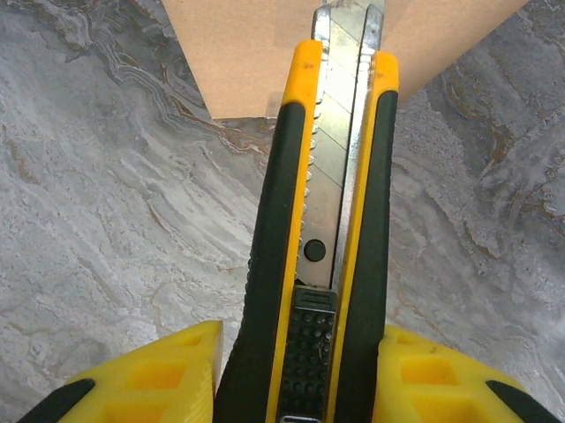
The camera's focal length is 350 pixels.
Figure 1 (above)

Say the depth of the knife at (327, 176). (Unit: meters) 0.084
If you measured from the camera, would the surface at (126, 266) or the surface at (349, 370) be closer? surface at (349, 370)
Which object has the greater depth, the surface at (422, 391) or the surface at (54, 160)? surface at (54, 160)
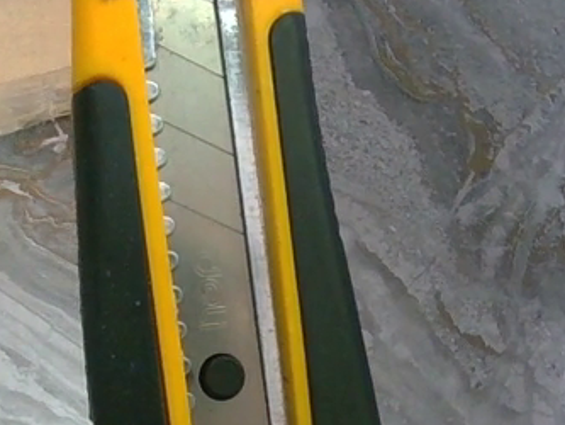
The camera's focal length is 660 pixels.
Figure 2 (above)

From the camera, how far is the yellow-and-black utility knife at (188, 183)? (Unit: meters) 0.085
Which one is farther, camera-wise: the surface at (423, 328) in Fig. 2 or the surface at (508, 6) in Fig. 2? surface at (508, 6) in Fig. 2
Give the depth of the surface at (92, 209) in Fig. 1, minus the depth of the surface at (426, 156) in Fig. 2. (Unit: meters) -0.051
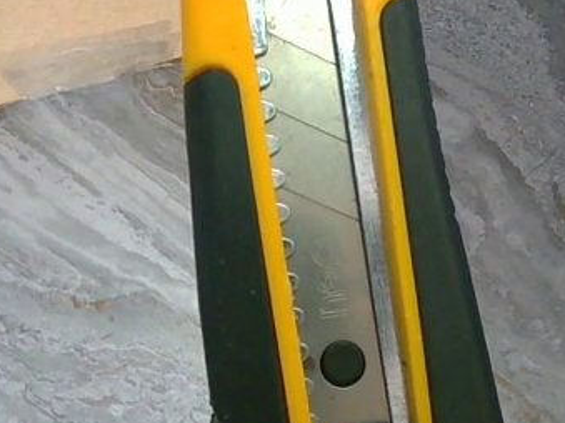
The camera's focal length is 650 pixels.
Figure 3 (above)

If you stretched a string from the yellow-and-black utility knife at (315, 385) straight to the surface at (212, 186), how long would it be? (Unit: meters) 0.027
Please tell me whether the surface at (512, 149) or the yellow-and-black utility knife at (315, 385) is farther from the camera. surface at (512, 149)
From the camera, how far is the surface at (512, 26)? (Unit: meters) 0.262
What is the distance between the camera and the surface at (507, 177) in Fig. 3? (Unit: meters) 0.259
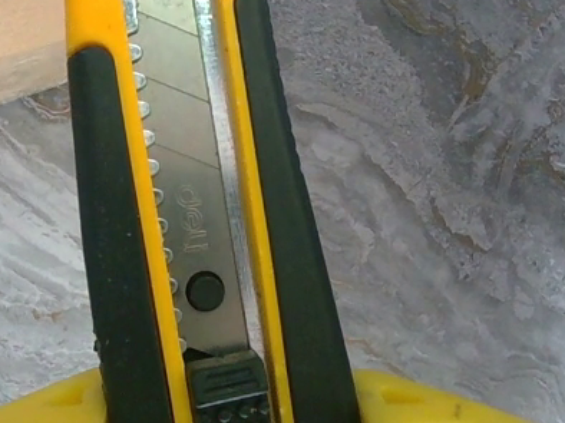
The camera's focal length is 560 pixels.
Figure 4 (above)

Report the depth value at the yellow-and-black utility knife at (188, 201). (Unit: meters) 0.082
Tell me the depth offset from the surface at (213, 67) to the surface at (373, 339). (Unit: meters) 0.191
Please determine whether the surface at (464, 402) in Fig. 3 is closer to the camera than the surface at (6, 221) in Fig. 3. yes
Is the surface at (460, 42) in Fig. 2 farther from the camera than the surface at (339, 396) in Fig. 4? yes
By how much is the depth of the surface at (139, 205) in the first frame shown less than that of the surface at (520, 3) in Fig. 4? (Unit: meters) 0.058
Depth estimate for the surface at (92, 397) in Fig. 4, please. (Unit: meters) 0.075
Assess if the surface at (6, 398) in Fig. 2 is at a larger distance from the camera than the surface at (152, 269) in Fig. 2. yes
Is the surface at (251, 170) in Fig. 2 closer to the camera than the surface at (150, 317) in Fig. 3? yes
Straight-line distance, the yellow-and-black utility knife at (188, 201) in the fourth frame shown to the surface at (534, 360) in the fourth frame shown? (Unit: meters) 0.267
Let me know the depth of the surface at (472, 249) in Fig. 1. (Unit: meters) 0.269
